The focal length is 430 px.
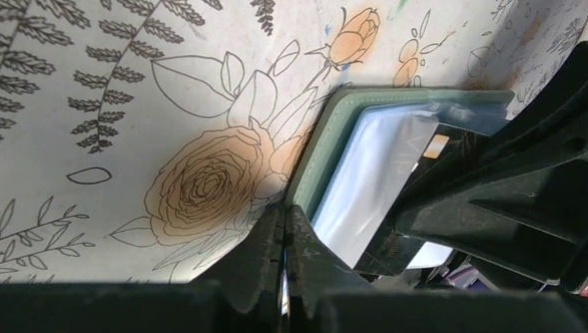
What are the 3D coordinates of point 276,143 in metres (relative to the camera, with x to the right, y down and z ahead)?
(-0.005, -0.007, 0.127)

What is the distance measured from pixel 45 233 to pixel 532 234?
0.19 m

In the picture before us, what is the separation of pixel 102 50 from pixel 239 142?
0.155ft

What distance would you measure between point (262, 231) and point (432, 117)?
0.324 feet

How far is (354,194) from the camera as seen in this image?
169mm

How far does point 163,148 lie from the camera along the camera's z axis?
9.8 cm

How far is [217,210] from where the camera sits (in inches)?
5.05

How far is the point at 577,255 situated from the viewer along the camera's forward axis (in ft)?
0.60

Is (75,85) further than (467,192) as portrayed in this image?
No

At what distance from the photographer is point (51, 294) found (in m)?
0.03

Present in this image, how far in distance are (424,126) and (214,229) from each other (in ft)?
0.31

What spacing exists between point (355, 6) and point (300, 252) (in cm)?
6.5

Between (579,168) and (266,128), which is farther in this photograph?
(579,168)

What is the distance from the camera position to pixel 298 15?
3.96 inches

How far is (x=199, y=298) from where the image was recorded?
3.4cm

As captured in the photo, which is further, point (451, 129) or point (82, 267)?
point (451, 129)

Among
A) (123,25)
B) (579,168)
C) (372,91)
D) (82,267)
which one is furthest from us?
(579,168)

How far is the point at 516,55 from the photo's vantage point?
21.8 centimetres

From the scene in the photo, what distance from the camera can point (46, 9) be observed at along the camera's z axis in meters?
0.07

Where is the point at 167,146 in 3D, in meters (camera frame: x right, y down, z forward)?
(-0.029, -0.005, 0.099)

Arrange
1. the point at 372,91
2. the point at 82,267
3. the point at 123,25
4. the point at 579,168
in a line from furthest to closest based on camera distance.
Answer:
the point at 579,168 > the point at 372,91 > the point at 82,267 > the point at 123,25

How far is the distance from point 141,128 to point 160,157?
1.1 cm

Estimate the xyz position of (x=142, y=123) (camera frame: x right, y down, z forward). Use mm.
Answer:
(-32, -9, 90)
